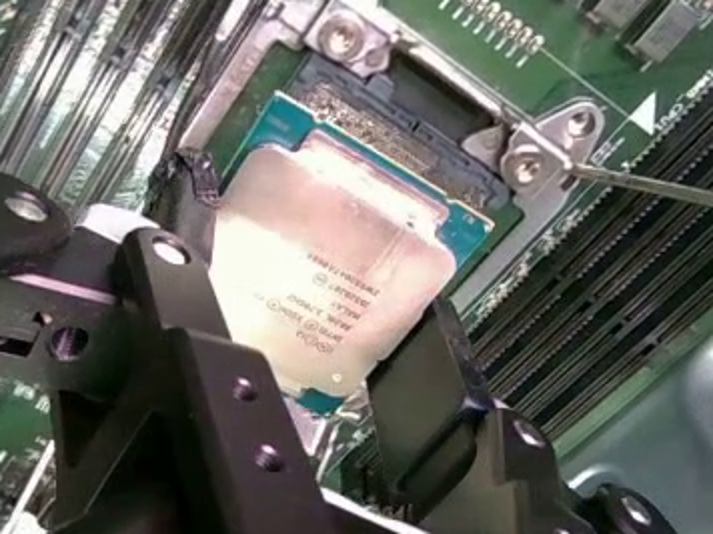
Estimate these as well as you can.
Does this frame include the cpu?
Yes.
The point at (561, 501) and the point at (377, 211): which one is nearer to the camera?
The point at (561, 501).
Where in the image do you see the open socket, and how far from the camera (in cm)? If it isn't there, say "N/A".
(353, 51), 15.5cm
